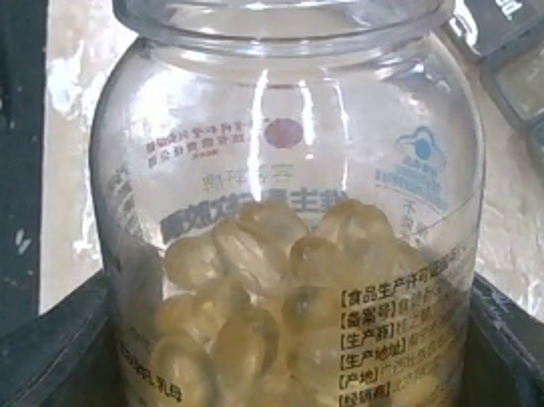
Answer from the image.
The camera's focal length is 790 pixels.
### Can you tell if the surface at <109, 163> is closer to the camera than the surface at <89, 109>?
yes

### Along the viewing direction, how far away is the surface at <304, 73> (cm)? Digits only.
8.1

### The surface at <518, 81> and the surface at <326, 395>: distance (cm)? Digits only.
19.6

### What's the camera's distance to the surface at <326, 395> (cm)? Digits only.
9.7

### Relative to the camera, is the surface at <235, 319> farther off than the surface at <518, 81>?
no

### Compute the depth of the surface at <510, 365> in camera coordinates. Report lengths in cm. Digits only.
9.1

